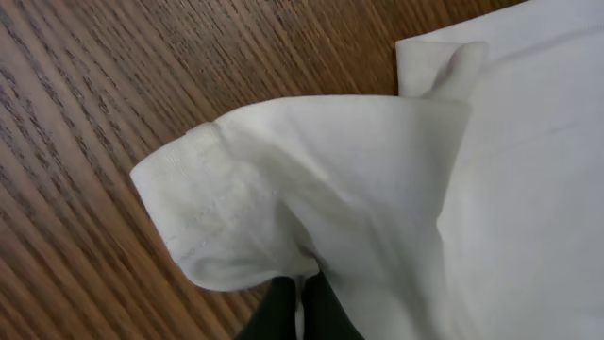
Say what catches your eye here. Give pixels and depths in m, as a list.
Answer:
- white sleeve [311, 189]: 0.087 m

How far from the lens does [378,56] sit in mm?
86

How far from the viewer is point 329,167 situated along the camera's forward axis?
86mm

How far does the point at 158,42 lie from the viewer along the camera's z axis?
0.08 metres

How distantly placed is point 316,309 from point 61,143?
82 millimetres

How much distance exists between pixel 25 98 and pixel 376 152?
96 mm

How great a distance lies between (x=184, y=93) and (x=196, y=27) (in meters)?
0.02

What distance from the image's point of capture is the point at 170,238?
8.8 centimetres

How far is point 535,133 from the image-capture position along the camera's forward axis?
91mm

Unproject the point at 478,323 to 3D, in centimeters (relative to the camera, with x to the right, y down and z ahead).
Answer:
(6.1, 5.2, 10.4)

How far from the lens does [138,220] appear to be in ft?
0.30

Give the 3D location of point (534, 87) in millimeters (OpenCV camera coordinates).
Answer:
(67, -24, 88)

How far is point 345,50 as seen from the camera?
0.279 ft

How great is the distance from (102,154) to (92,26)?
34 millimetres

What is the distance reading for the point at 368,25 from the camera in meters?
0.08
